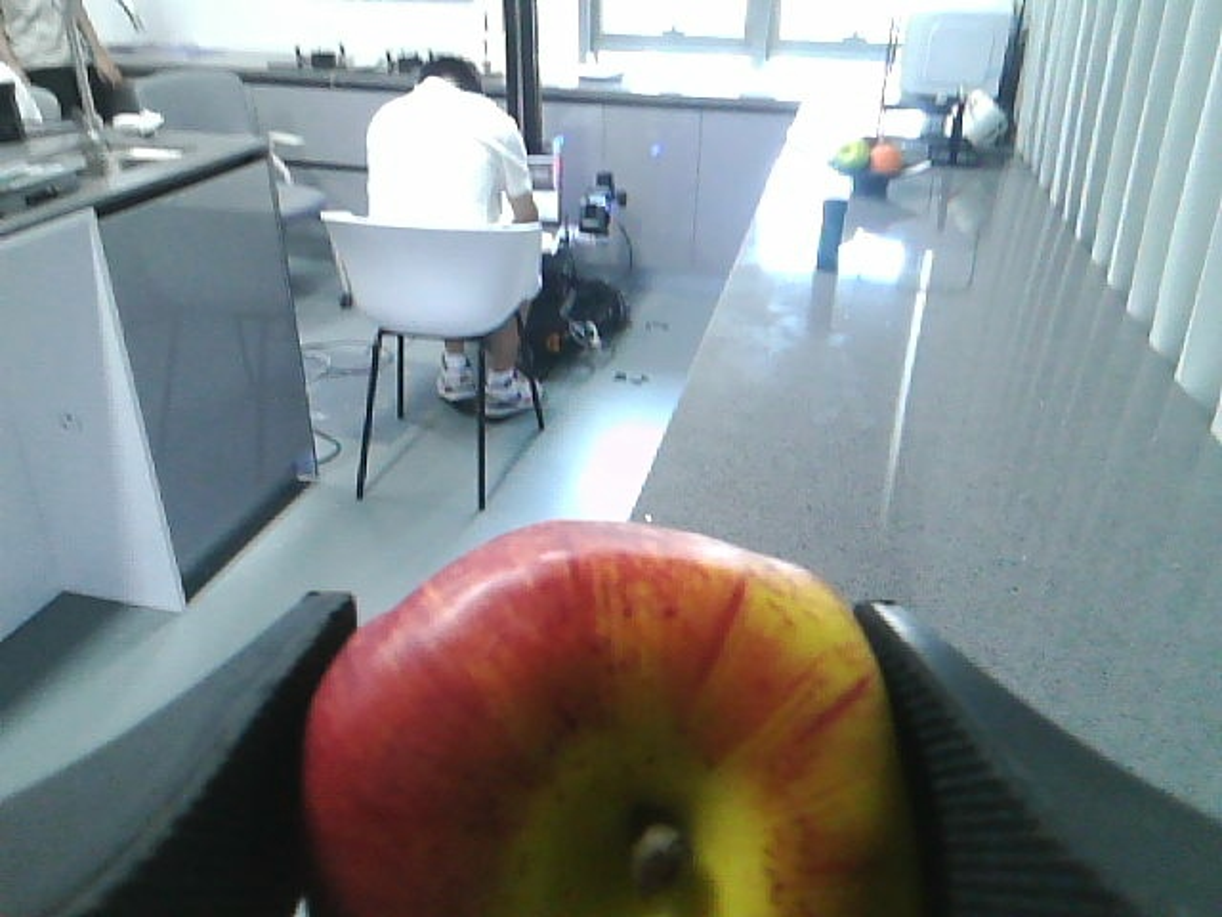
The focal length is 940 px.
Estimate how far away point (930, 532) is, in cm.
95.8
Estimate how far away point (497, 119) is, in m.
2.504
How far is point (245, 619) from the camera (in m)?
2.105
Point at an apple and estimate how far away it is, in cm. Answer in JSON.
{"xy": [613, 717], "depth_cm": 9.5}
